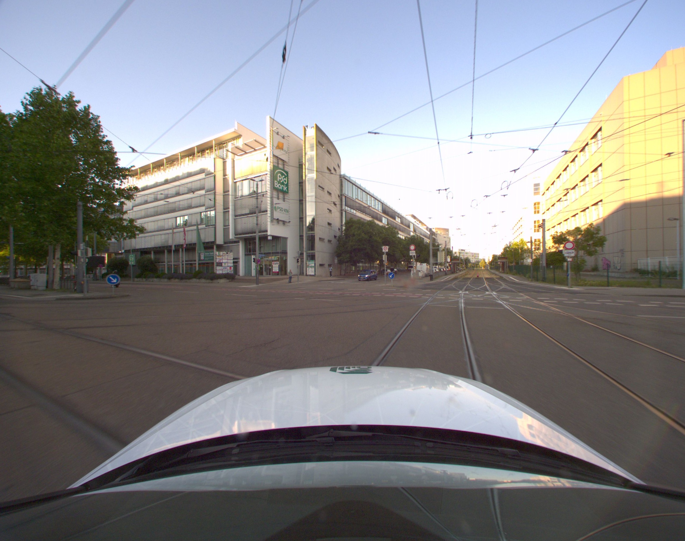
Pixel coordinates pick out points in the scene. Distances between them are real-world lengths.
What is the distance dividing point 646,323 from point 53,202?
31.7 meters

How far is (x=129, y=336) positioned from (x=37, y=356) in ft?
5.39

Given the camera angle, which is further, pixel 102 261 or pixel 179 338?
pixel 102 261

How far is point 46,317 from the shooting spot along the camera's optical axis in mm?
9685

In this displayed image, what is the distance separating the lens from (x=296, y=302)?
1316 centimetres

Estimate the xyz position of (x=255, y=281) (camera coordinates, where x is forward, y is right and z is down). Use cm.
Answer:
(3358, -1205, 168)

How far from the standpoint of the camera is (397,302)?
12.3 meters

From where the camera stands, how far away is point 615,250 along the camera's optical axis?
99.1 ft

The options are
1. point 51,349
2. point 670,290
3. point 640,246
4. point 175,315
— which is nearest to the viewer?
point 51,349

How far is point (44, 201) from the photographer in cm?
1911

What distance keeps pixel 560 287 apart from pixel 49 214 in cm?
3855

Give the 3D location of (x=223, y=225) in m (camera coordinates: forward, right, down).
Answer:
(48.49, -23.41, -8.10)

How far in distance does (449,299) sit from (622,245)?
1176 inches

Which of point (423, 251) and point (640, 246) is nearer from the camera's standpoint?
point (640, 246)

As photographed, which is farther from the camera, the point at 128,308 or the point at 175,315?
the point at 128,308

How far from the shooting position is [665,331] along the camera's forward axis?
244 inches

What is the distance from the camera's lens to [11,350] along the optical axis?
547 centimetres

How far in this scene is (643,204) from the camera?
27201 millimetres

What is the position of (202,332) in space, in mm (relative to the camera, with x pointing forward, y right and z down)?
(6789, -3840, 1655)

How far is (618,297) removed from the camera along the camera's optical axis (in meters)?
13.3

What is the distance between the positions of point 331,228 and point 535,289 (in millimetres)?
33626

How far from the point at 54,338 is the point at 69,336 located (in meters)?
0.26

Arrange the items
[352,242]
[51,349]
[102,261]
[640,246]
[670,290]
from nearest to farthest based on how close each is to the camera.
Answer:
[51,349]
[670,290]
[640,246]
[352,242]
[102,261]
